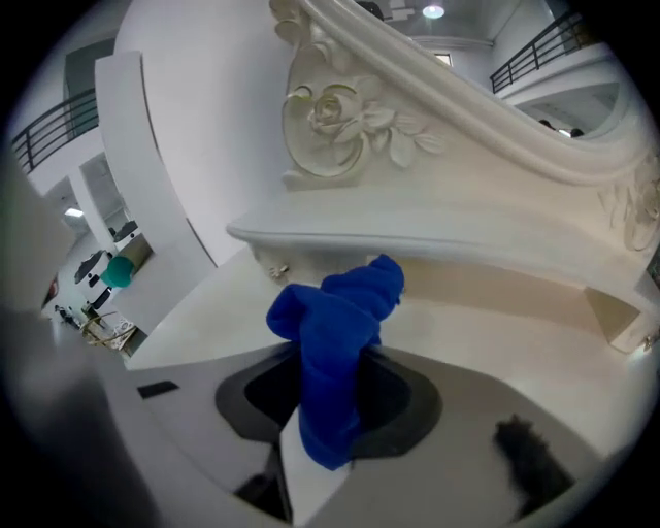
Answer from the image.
Query: Measure pixel (318, 342) to pixel (413, 130), straight line. Answer in centimetres. Format: JSON
Result: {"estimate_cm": 21.7}
Query: Tell me how far into the scene pixel (291, 331) sits, measured from the camera. Answer in centimetres. Format: JSON
Result: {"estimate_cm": 10.0}
Query: what is distance of pixel (413, 130) to the camera
Answer in centimetres. Format: JSON
Result: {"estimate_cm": 12.5}
